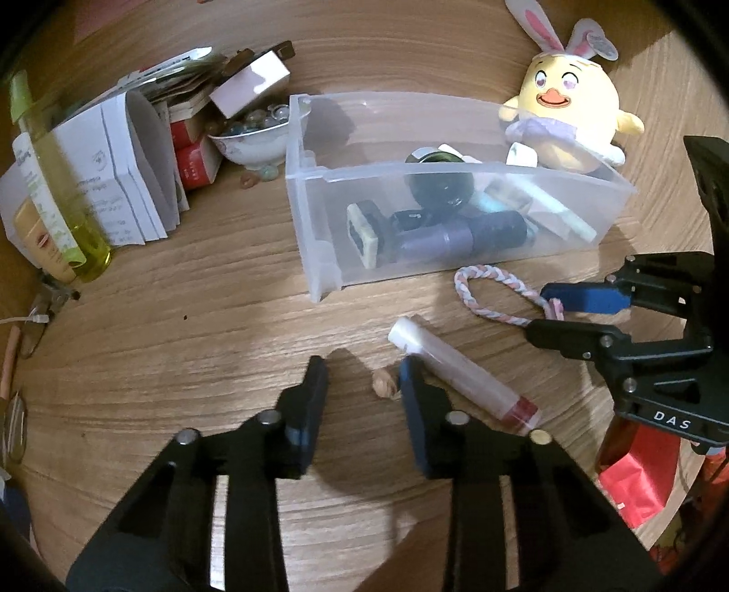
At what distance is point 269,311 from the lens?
5.97 inches

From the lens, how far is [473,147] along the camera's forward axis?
0.26 meters

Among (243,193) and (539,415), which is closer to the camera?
(539,415)

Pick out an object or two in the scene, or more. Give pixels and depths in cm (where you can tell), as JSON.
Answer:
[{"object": "yellow chick plush", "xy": [565, 114], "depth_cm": 21.1}, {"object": "yellow-green bottle", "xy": [59, 182]}, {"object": "clear plastic bin", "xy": [319, 255]}, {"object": "braided pastel hair tie", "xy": [483, 291]}, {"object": "small tan bead", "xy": [385, 387], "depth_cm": 12.2}]

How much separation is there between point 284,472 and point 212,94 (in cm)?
28.4

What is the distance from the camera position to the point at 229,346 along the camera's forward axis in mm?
137

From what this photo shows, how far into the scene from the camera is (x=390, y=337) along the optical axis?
0.443ft

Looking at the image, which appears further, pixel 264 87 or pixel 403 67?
pixel 403 67

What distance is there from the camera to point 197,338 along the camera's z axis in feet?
0.46

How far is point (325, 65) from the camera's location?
0.24m

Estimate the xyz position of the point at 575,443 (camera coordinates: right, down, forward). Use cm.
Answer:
(11.1, 7.8, 9.9)

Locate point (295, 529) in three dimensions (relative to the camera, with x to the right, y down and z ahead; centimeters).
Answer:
(-2.9, 9.7, 8.3)

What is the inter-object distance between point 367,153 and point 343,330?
187 millimetres

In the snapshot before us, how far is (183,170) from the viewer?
19.9 centimetres

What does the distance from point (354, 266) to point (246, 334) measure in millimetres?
69

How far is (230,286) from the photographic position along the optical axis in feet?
0.53

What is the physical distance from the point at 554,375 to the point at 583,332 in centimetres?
3.4

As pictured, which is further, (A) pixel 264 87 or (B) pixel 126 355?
(A) pixel 264 87
